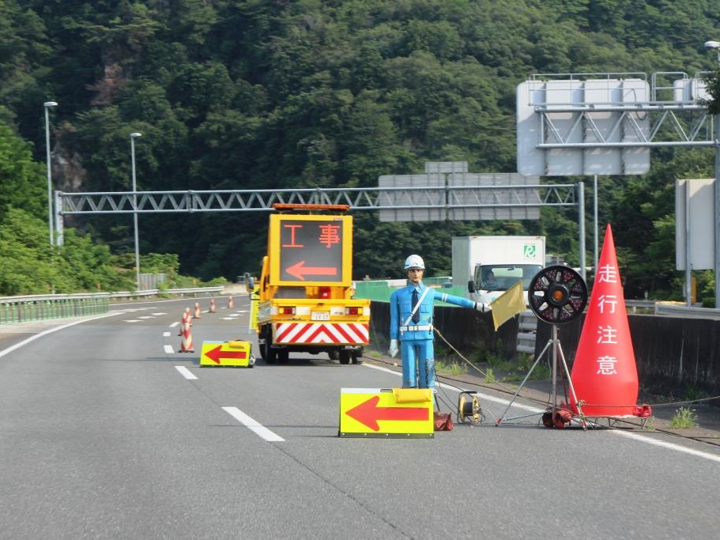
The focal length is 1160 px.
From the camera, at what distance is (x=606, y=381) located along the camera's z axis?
36.4 feet

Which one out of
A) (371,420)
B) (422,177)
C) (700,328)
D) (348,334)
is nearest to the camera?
(371,420)

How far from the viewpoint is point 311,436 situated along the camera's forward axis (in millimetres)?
10510

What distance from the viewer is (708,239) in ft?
89.9

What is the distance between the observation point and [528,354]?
18408 millimetres

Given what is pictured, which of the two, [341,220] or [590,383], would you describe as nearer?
[590,383]

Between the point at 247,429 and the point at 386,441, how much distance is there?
145 cm

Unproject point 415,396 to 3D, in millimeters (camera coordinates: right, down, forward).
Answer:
(501, 1145, 10490)

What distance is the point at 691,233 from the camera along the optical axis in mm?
27257

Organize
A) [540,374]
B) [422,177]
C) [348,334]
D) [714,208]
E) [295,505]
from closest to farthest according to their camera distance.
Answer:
[295,505] → [540,374] → [348,334] → [714,208] → [422,177]

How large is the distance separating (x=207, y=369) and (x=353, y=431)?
28.9 ft

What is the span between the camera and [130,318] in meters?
43.0

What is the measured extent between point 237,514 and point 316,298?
15454mm

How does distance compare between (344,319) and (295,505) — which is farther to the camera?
(344,319)

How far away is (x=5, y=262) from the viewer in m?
54.5

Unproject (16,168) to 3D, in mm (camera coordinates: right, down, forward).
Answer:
(-20109, -5917, 67854)

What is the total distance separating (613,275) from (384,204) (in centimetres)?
5400

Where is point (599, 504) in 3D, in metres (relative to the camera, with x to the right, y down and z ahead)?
(1.50, 1.47, 7.24)

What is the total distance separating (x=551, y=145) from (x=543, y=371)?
19.3m

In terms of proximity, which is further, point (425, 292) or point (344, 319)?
point (344, 319)

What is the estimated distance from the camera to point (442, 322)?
2305 cm

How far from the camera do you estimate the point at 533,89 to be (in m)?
35.3

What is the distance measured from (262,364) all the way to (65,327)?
51.6ft
